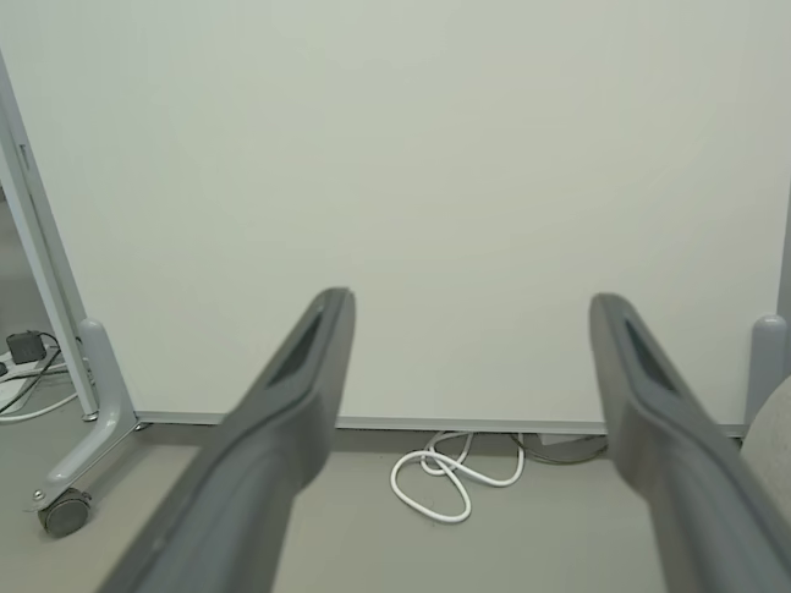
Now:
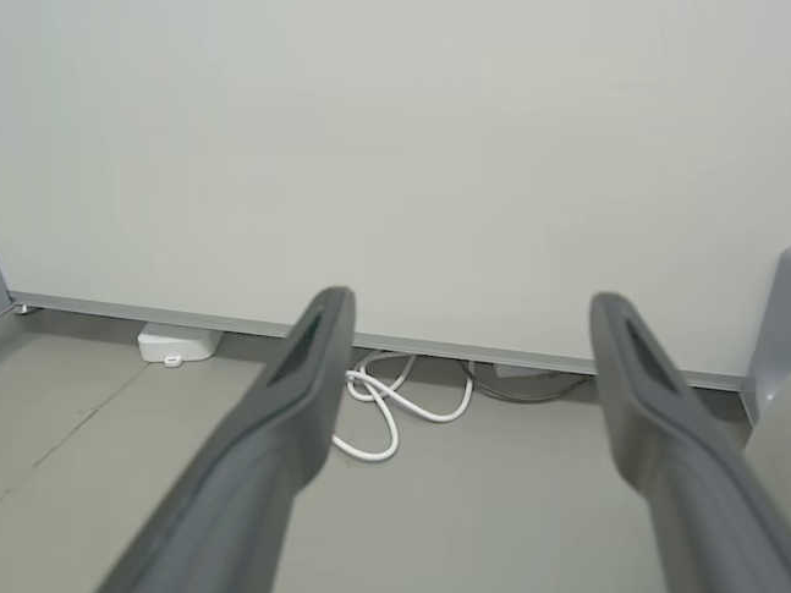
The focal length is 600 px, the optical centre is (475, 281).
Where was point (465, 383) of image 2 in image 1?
[517, 452]
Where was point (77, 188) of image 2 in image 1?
[198, 325]
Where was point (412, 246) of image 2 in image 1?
[467, 346]
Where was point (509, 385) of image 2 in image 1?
[553, 451]
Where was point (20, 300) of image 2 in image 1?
[142, 417]
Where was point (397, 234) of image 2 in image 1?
[455, 338]
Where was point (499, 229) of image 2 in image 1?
[534, 327]
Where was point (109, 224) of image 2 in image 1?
[223, 350]
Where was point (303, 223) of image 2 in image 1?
[381, 336]
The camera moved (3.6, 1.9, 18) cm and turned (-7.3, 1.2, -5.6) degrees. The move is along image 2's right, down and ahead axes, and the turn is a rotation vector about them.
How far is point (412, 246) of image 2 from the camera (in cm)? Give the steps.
Same point in image 1: (467, 346)
Lens distortion: small
Corrected for the turn = (467, 346) rotated by (7.3, -1.2, 5.6) degrees = (452, 268)
Parallax in x = 452 - 412 = 40 px
Pixels from centre = 452 - 475 = -23 px
Depth = (focal length * move right - pixels from centre * move ahead) / parallax = (600 * 3.6 - (-23) * 18) / 40 = (2160 - (-414)) / 40 = 2574 / 40 = 64.3 cm
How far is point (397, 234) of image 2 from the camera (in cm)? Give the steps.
Same point in image 1: (455, 338)
Lens distortion: small
Corrected for the turn = (455, 338) rotated by (7.3, -1.2, 5.6) degrees = (441, 259)
Parallax in x = 441 - 397 = 44 px
Pixels from centre = 441 - 475 = -34 px
Depth = (focal length * move right - pixels from centre * move ahead) / parallax = (600 * 3.6 - (-34) * 18) / 44 = (2160 - (-612)) / 44 = 2772 / 44 = 63.0 cm
